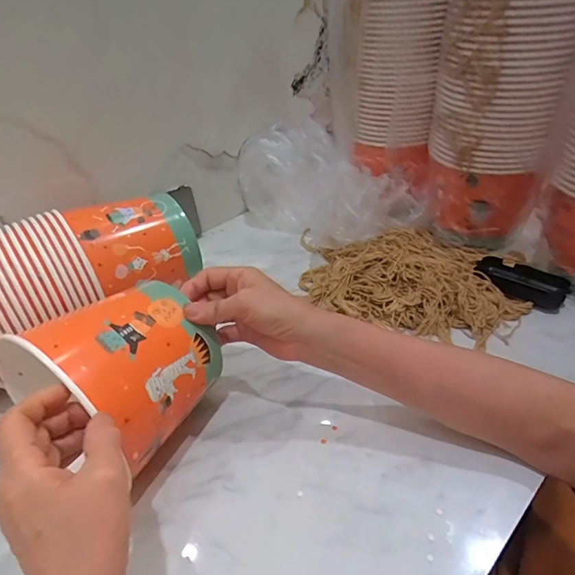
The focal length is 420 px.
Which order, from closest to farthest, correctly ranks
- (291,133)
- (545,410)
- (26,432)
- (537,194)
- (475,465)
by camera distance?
1. (26,432)
2. (545,410)
3. (475,465)
4. (537,194)
5. (291,133)

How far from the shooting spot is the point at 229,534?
0.345m

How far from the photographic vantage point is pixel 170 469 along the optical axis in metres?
0.397

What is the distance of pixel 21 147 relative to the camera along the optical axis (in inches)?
20.02

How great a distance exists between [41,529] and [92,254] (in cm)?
30.0

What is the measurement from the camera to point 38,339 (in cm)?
31.5

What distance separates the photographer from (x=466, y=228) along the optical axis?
0.600 meters

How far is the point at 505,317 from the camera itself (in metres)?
0.515

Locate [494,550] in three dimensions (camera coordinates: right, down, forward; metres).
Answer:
(0.161, 0.205, 0.324)

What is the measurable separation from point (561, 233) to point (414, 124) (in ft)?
0.842

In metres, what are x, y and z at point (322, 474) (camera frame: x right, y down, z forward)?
(0.032, 0.171, 0.381)

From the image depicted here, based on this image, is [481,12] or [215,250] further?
[215,250]

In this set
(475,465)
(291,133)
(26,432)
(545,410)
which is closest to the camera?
(26,432)

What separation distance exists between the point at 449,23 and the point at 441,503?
1.769ft

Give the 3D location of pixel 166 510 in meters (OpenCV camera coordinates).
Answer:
(-0.106, 0.196, 0.365)

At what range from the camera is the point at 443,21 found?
1.723ft

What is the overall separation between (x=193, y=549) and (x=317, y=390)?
18.7cm

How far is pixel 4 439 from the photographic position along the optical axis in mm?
246

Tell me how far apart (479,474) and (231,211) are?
56.2cm

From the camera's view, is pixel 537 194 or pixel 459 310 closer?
pixel 459 310

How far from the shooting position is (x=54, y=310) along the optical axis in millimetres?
437

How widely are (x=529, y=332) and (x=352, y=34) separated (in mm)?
462

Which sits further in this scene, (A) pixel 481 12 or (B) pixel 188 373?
(A) pixel 481 12
